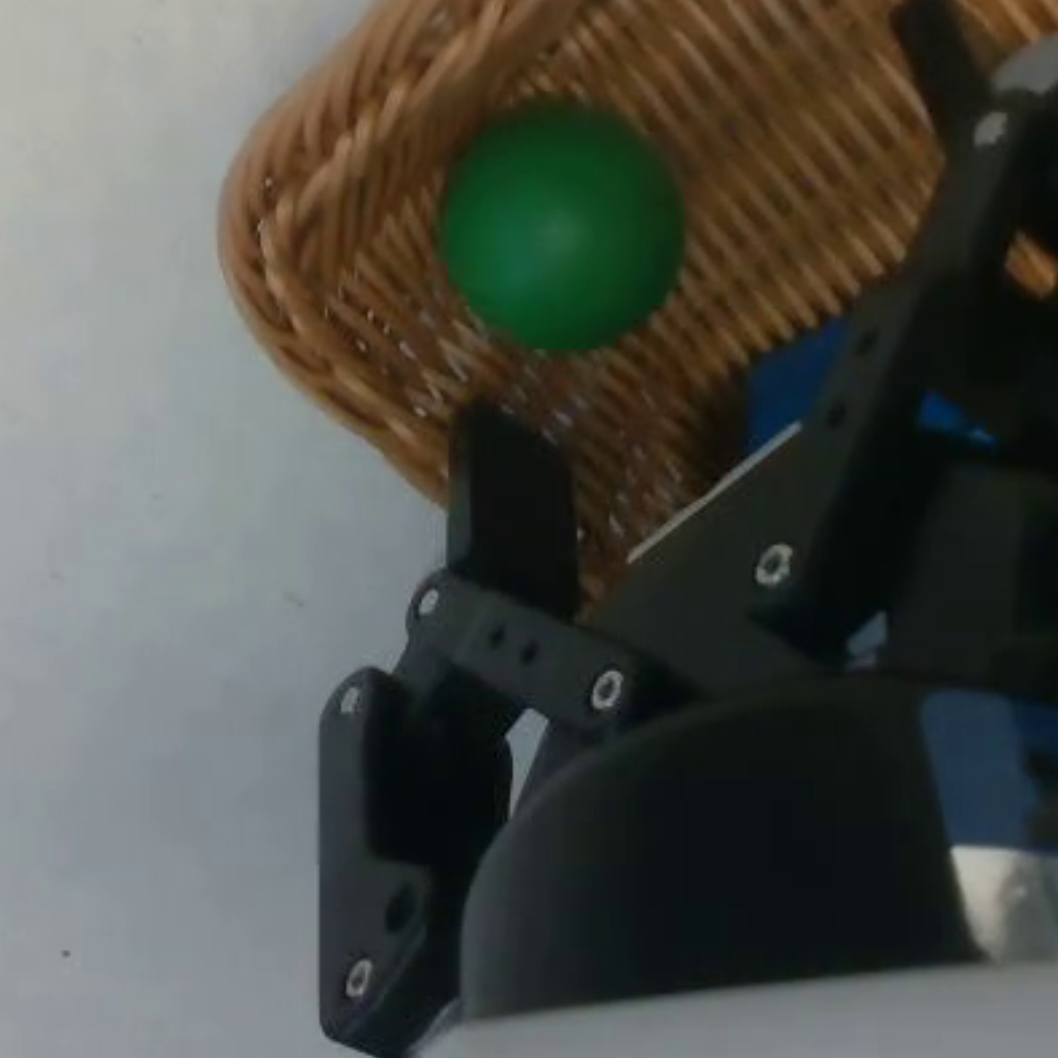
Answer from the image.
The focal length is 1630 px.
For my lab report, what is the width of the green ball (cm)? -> 4.3 cm
